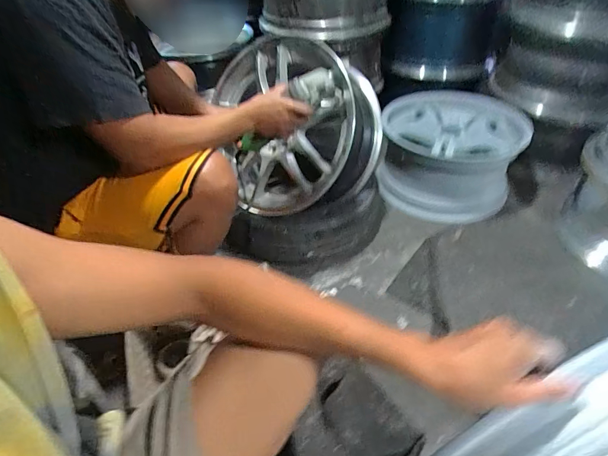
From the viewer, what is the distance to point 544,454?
0.334m

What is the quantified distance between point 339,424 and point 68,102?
2.463ft

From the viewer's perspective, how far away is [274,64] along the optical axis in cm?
108.5

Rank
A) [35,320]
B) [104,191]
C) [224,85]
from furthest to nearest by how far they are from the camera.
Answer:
[224,85]
[104,191]
[35,320]

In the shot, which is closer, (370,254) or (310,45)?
(310,45)

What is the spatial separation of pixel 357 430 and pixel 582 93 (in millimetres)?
1308

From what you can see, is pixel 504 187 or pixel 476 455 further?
pixel 504 187

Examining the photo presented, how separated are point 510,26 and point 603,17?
311 mm

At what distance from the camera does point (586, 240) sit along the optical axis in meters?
1.139

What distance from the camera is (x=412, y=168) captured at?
1.175 metres

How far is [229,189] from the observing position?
2.136 ft

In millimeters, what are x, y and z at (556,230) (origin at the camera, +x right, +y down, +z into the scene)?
(816, 7, 1192)

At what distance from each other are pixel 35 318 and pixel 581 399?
0.437 meters

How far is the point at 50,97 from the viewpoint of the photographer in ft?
1.793

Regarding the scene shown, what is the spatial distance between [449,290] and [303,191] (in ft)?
1.546

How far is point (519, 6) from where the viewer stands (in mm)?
1328

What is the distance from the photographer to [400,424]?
73.4 cm

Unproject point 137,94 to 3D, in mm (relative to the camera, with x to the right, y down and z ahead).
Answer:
(-269, -216, 597)

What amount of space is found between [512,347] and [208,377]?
0.307 m

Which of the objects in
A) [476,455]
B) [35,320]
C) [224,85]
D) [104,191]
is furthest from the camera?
[224,85]

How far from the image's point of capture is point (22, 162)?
653 millimetres

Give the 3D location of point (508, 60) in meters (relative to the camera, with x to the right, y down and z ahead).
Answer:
(0.809, -0.664, 1.464)
